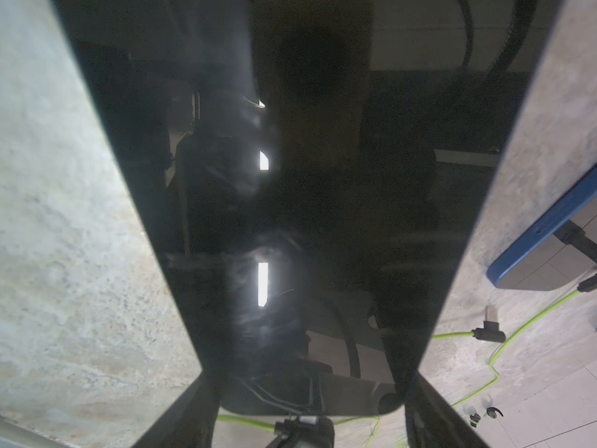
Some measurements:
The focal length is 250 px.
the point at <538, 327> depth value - 0.208 metres
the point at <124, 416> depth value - 0.143 metres
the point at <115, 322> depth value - 0.094 metres
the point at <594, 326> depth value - 0.248 metres
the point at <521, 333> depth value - 0.207 metres
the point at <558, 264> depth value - 0.124 metres
